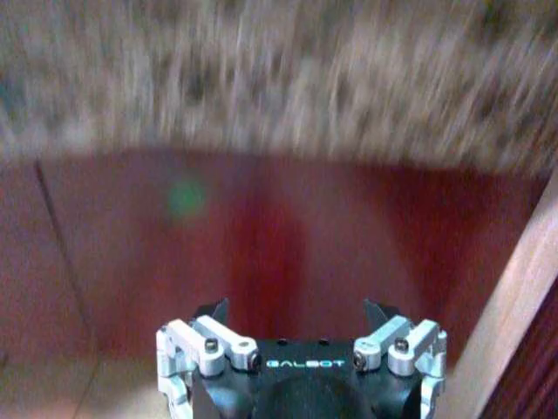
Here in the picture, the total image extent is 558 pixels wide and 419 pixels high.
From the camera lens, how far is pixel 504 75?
0.337 m

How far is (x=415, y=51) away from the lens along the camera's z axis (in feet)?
1.045

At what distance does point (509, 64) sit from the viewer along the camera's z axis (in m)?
0.332

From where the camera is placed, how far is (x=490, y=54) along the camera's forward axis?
0.326 meters

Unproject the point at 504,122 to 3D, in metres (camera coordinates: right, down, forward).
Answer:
(0.286, -0.089, 0.362)

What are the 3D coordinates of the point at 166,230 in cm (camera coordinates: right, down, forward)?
(-18.8, 1.8, 46.7)

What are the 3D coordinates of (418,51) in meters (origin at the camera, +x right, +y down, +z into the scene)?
(0.156, -0.138, 0.319)

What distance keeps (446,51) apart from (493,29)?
5.3cm

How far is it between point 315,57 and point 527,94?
269 mm

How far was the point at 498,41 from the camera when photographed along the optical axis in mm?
322

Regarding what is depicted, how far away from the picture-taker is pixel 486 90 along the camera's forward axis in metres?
0.342

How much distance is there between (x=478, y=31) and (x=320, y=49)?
0.583ft

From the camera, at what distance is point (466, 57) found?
12.76 inches

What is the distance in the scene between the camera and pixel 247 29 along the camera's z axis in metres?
0.301

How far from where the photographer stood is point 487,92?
1.124 ft
